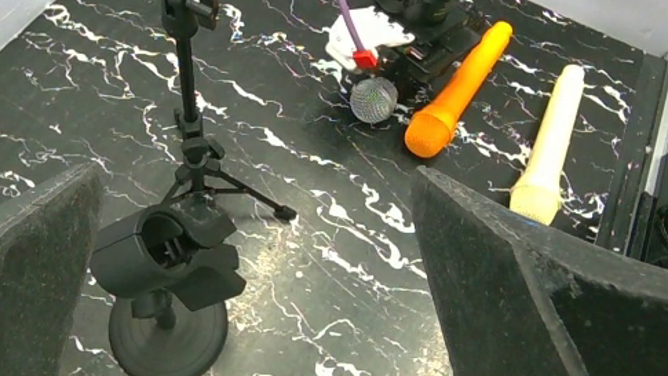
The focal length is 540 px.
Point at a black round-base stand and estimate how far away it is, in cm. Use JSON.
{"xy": [167, 343], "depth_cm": 48.6}
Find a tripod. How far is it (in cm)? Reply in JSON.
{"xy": [188, 6], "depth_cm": 31.5}
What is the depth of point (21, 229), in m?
0.101
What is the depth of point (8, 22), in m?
0.660
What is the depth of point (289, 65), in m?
0.675
